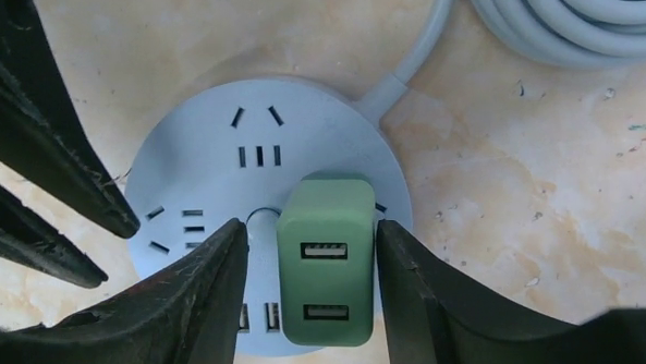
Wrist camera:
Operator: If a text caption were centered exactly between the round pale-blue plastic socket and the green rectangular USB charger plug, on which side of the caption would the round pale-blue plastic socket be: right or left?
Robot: Left.
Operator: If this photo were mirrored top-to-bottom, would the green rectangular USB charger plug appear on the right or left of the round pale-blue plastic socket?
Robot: Right.
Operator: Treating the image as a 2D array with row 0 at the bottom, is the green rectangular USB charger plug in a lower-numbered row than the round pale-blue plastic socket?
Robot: Yes.
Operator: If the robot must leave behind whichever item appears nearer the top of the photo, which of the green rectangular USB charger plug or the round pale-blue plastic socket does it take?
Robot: The green rectangular USB charger plug.
